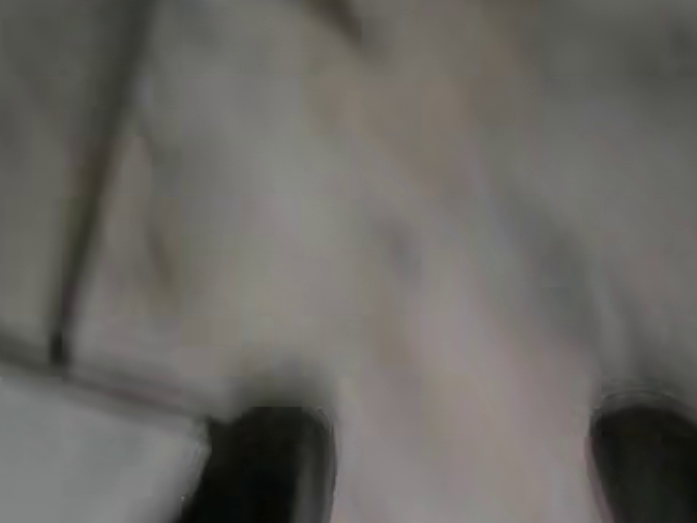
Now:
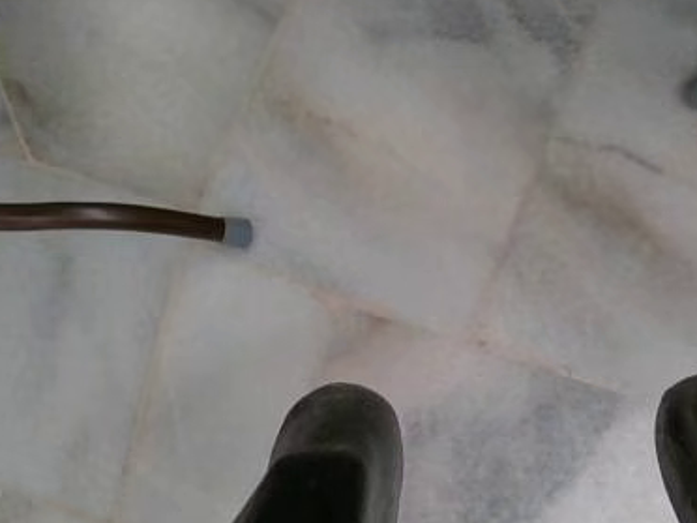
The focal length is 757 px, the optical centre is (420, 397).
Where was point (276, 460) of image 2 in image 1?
on the gripper
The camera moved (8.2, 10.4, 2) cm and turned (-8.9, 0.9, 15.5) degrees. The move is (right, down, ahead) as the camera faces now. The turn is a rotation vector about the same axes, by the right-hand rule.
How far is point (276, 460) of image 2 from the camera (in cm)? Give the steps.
Match in image 1: it moves with the camera, so can't triangulate
Depth ≈ 8.0 cm
